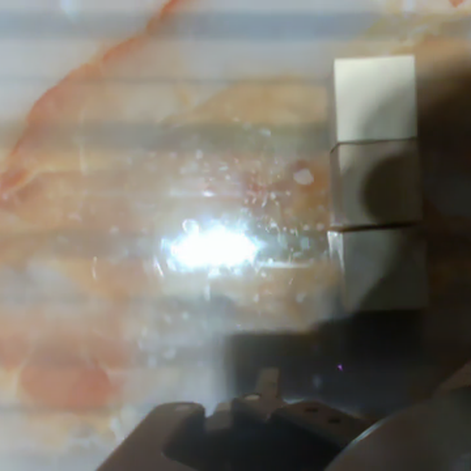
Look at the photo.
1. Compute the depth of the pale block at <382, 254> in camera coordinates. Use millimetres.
213 mm
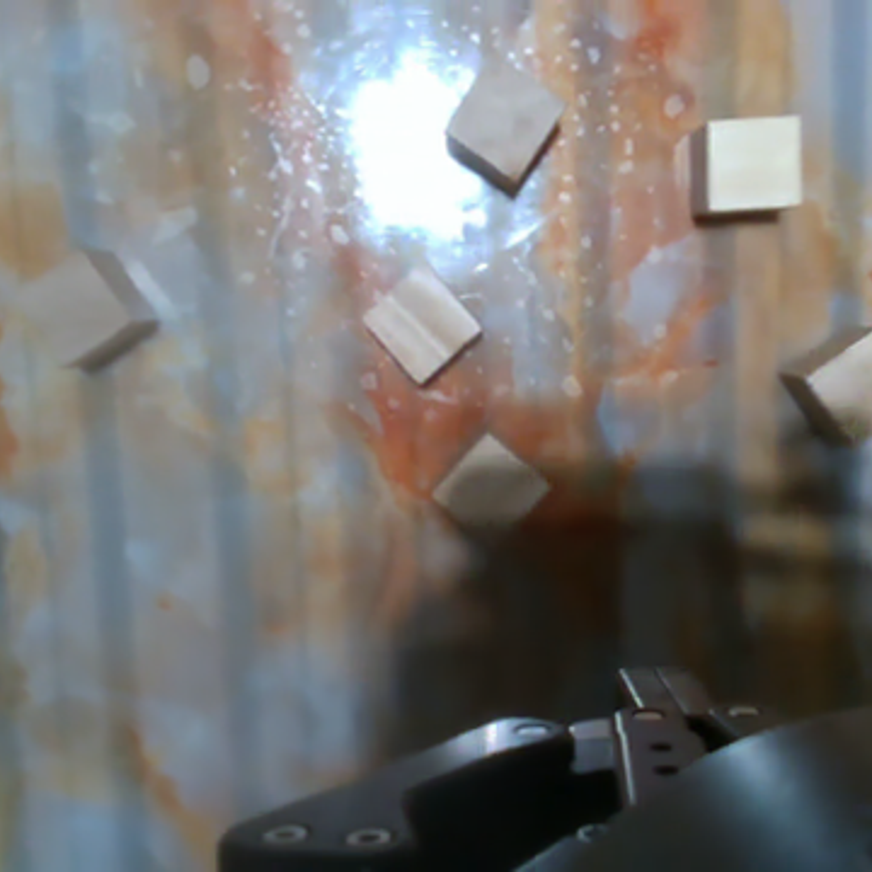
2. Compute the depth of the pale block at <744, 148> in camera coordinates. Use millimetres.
360 mm
